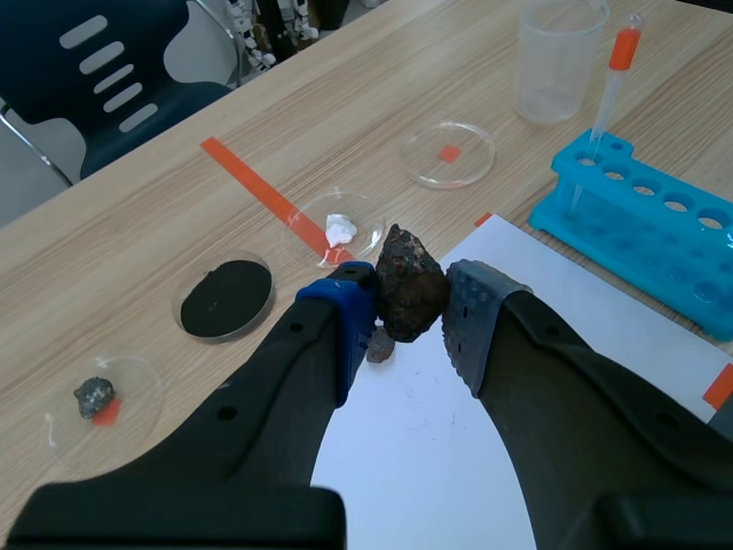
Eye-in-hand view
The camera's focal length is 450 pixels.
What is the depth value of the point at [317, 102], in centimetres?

Around 53.5 centimeters

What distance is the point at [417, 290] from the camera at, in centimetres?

Around 13.1 centimeters

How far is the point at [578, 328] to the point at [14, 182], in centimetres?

Around 147.5 centimeters

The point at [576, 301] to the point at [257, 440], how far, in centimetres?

Around 31.5 centimeters

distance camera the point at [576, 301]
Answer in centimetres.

Around 33.6 centimeters

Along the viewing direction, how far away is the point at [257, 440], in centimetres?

Around 7.3 centimeters

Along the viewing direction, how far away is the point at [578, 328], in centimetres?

Around 32.5 centimeters

